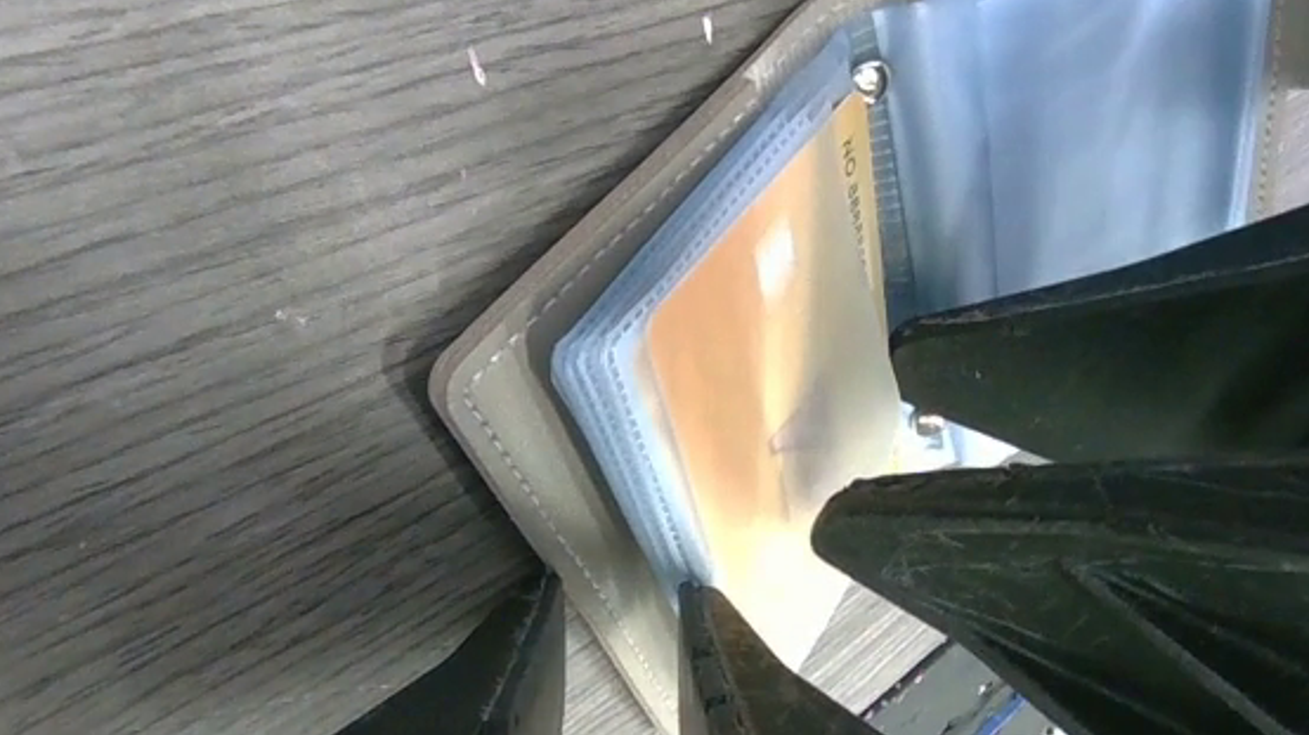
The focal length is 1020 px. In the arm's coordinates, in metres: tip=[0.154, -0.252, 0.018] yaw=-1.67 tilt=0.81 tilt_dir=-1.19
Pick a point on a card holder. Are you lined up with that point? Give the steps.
Card holder: pixel (922, 15)
Spot straight below the gripper: (606, 596)
Gap right in the picture ≈ 0.057 m
Gap up in the picture ≈ 0.075 m
Picture right, in the arm's axes = (cos(yaw), sin(yaw)) = (cos(-1.67), sin(-1.67)) = (-0.099, -0.995)
Picture up, in the arm's axes = (-sin(yaw), cos(yaw)) = (0.995, -0.099)
Move = gap right * picture right + gap up * picture up = 0.057 * (-0.099, -0.995) + 0.075 * (0.995, -0.099) = (0.069, -0.064) m
Target = tip + move = (0.154, -0.252) + (0.069, -0.064) = (0.223, -0.316) m
Length of the move = sqrt(0.069^2 + (-0.064)^2) = 0.094 m
Lined up (within 0.02 m)? 0.094 >= 0.02, so no
